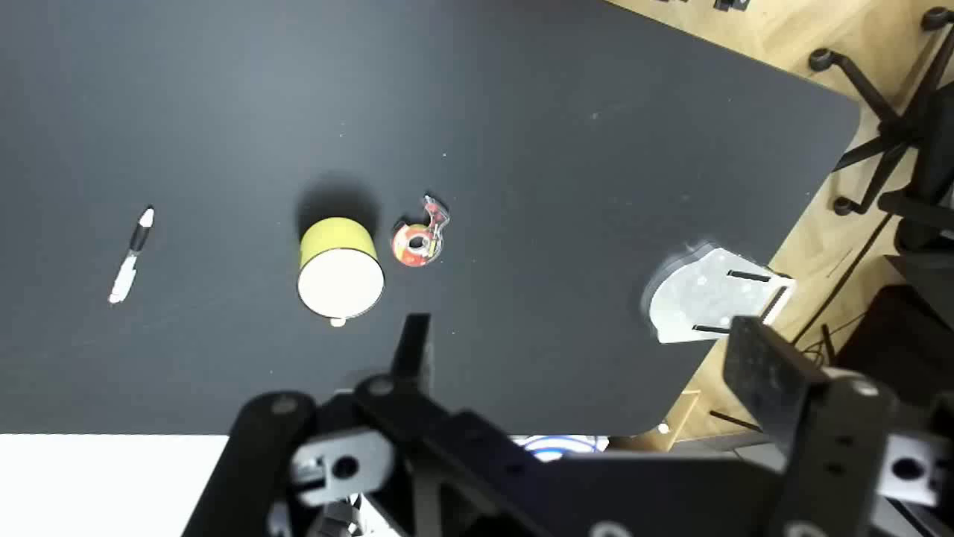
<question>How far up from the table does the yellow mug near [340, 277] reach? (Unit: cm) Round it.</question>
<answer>9 centimetres.</answer>
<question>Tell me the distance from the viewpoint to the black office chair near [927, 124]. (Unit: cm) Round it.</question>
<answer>147 centimetres.</answer>
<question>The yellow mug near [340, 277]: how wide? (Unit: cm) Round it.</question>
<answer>9 centimetres.</answer>
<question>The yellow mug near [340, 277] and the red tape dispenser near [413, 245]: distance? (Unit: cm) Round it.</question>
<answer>12 centimetres.</answer>
